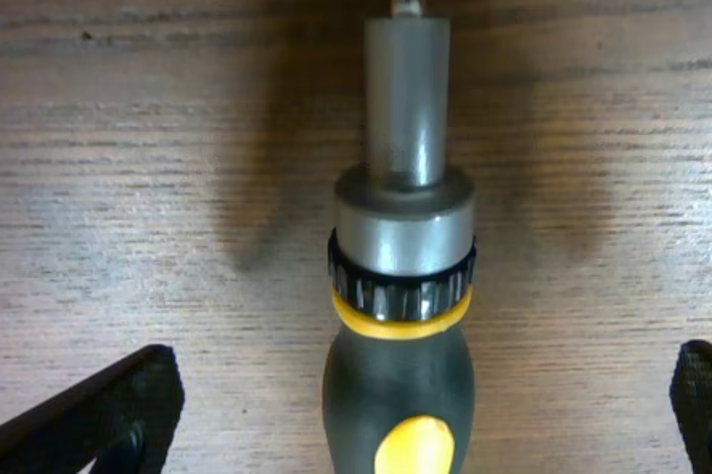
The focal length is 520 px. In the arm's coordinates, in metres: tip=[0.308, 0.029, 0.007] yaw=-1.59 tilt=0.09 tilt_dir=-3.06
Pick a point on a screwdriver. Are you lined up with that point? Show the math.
Screwdriver: pixel (399, 396)
Spot straight below the gripper: (425, 370)
Error right in the picture ≈ -0.004 m
Error up in the picture ≈ 0.001 m
Picture right, in the arm's axes = (cos(yaw), sin(yaw)) = (cos(-1.59), sin(-1.59)) = (-0.019, -1.000)
Picture up, in the arm's axes = (-sin(yaw), cos(yaw)) = (1.000, -0.019)
Move = error right × picture right + error up × picture up = -0.004 × (-0.019, -1.000) + 0.001 × (1.000, -0.019) = (0.001, 0.004) m
Target = tip + move = (0.308, 0.029) + (0.001, 0.004) = (0.309, 0.033) m
Distance to move = √(0.001² + 0.004²) = 0.004 m
Lined up (within 0.02 m)? 0.004 < 0.02, so yes
